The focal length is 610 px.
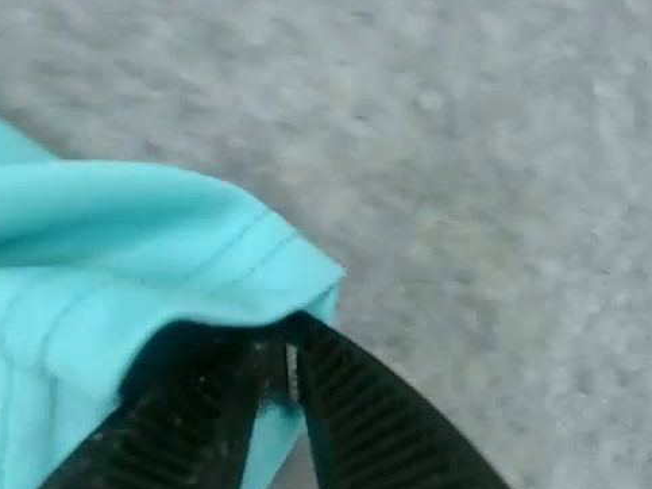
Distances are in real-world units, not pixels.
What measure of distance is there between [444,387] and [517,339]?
0.03m

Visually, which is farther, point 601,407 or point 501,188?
point 601,407

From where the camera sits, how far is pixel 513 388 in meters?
0.18

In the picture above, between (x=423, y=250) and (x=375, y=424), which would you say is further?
(x=423, y=250)

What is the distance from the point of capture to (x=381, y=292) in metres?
0.16

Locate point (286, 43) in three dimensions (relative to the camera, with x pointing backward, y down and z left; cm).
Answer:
(-14.4, -4.7, 0.9)

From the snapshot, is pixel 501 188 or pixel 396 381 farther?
pixel 501 188

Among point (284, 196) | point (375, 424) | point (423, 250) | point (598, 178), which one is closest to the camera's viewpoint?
point (375, 424)

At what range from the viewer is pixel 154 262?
5.07 inches

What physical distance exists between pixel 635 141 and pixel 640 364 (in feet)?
0.25

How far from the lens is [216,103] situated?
137mm

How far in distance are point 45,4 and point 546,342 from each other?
16.1 cm

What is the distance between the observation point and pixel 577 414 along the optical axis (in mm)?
198

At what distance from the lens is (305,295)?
0.438ft

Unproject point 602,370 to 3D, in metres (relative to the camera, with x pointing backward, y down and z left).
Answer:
(-0.204, 0.041, -0.090)

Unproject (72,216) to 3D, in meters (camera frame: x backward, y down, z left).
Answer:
(-0.116, -0.005, 0.049)

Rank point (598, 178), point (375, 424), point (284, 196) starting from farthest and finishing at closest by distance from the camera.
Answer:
point (598, 178), point (284, 196), point (375, 424)

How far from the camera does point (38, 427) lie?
11.6 centimetres

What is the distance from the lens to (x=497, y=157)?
0.581 feet

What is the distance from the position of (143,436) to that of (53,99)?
70mm

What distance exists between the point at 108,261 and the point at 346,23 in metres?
0.08

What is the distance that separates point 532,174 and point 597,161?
2.8cm

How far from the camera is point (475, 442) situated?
0.583 ft
